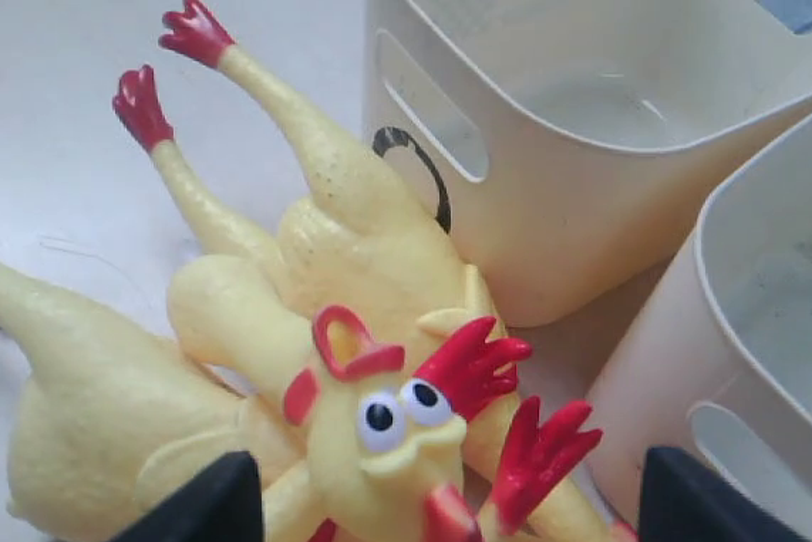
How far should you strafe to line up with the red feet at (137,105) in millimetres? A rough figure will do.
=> From here, 138 millimeters to the left.
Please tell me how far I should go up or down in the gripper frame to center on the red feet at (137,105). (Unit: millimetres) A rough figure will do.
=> Just 48 millimeters up.
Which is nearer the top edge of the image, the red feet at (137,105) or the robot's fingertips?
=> The red feet at (137,105) is closer to the top edge than the robot's fingertips.
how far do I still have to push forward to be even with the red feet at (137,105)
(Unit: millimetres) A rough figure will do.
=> 228 millimeters from the fingertips.
